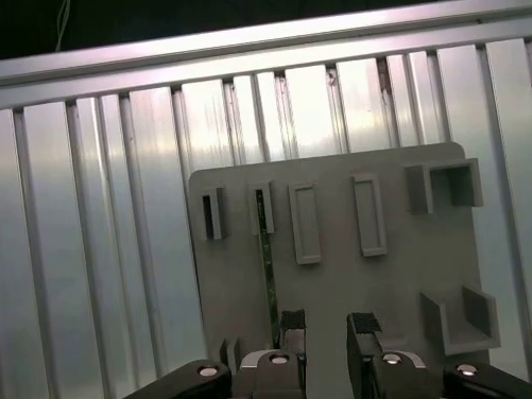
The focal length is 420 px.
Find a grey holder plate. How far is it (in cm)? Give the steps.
Location: (371, 228)
Edges: (201, 301), (477, 267)
Size in pixels = √((477 - 201)² + (301 - 267)²) = 278 px
True size ≈ 20.5 cm
Distance = focal length × true size / size in pixels = 420 × 20.5 / 278 = 31.0 cm
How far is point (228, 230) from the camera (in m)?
0.308
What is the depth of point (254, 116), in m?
0.320
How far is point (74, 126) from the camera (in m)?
0.318
